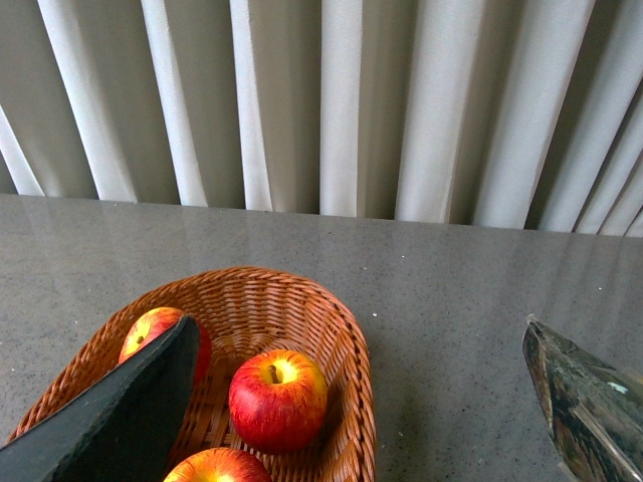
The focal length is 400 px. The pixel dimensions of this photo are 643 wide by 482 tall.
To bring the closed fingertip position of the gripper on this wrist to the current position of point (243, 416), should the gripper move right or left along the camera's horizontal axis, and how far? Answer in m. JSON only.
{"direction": "left", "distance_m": 0.062}

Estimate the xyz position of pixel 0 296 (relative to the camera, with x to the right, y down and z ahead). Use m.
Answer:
(-0.410, 0.066, 0.508)

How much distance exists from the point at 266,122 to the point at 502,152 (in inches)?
14.40

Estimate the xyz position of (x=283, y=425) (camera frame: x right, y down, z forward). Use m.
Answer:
(-0.025, 0.121, 0.269)

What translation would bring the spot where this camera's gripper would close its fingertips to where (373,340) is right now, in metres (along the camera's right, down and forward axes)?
(0.049, 0.084, 0.341)

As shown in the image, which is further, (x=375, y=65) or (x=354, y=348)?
(x=375, y=65)

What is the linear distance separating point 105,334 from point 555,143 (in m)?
0.65

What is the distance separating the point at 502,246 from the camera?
619mm

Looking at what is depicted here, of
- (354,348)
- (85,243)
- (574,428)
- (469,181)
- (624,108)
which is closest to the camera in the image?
(574,428)

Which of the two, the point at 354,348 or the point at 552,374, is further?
the point at 354,348

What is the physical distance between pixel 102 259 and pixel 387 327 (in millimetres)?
418

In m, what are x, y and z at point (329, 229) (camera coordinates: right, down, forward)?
(0.013, -0.026, 0.658)

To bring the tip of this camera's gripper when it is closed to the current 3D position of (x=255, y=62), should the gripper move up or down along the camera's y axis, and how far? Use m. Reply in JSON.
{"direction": "up", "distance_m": 0.270}

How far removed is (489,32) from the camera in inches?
20.97

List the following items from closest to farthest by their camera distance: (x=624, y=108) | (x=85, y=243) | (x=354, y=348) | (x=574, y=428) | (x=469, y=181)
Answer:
(x=574, y=428) < (x=354, y=348) < (x=624, y=108) < (x=85, y=243) < (x=469, y=181)

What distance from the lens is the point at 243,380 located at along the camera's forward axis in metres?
0.29

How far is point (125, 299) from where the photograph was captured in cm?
50.0

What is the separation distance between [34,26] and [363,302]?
63.9cm

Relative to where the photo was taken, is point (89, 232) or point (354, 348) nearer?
point (354, 348)

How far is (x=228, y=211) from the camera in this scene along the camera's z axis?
0.71 m

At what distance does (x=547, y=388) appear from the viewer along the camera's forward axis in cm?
8.7

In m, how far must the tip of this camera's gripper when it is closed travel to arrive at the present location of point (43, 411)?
0.30

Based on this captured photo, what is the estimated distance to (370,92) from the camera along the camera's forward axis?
1.887 feet

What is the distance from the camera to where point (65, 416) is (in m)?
0.07

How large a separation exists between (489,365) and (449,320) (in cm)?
7.1

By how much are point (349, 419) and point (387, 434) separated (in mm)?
85

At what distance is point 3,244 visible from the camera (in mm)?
614
